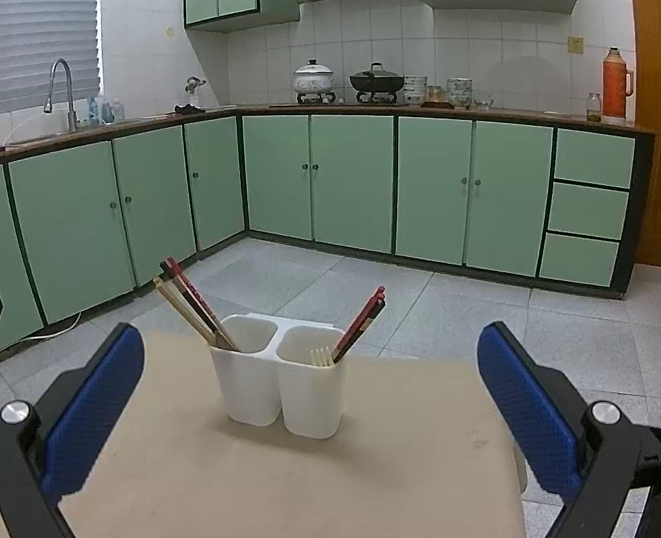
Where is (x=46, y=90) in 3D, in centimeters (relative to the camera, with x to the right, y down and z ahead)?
(-146.0, -86.9, 157.1)

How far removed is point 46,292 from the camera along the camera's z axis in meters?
1.372

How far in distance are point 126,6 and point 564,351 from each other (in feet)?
9.272

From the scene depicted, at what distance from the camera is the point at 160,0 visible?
6.569 feet

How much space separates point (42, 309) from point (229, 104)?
2053 millimetres

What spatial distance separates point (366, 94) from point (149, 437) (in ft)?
6.655

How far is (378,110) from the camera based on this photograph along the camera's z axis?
5.894 feet

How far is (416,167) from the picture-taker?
1.828 meters

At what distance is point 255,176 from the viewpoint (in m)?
2.303

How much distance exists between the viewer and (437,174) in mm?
1790

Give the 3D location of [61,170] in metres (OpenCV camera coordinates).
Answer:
(-1.053, -0.353, 1.312)

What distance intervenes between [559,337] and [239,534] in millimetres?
1461

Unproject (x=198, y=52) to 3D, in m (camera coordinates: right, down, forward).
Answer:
(-0.904, -1.457, 2.404)

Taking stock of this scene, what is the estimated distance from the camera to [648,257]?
6.116 ft

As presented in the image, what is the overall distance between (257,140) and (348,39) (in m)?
0.865

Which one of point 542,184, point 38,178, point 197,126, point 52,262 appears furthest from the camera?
point 197,126

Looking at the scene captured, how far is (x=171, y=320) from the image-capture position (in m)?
1.627

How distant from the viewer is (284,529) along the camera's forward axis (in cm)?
34.7

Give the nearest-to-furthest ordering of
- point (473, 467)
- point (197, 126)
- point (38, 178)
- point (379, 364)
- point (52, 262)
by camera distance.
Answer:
1. point (473, 467)
2. point (379, 364)
3. point (38, 178)
4. point (52, 262)
5. point (197, 126)

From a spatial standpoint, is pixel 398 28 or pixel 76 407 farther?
pixel 398 28

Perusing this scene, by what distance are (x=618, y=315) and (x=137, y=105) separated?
9.146ft

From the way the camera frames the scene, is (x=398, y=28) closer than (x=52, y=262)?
No

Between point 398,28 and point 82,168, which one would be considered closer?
point 82,168
